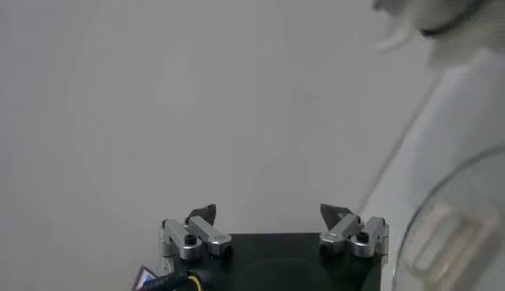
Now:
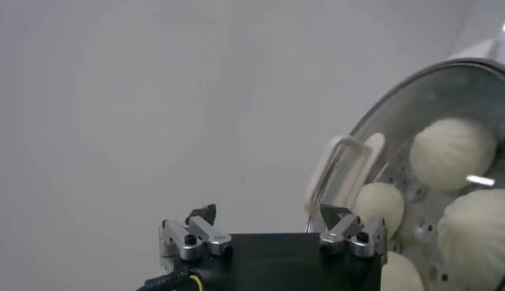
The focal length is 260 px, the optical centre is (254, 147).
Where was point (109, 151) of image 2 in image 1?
out of view
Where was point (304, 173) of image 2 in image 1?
out of view
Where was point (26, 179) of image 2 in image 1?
[129, 19]
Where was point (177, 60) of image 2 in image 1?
out of view
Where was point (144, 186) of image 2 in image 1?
[222, 16]
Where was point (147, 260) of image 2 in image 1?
[227, 85]
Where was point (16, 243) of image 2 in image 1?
[129, 73]
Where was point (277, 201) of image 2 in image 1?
[349, 22]
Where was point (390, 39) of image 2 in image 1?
out of view
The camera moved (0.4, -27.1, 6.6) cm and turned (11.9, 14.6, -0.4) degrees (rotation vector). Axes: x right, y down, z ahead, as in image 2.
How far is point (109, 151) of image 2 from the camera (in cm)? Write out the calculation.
Match in image 1: out of view, so can't triangulate
Depth by eye ≈ 56.9 cm
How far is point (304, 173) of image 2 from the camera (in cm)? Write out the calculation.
Match in image 1: out of view, so can't triangulate
Depth by eye ≈ 59.7 cm
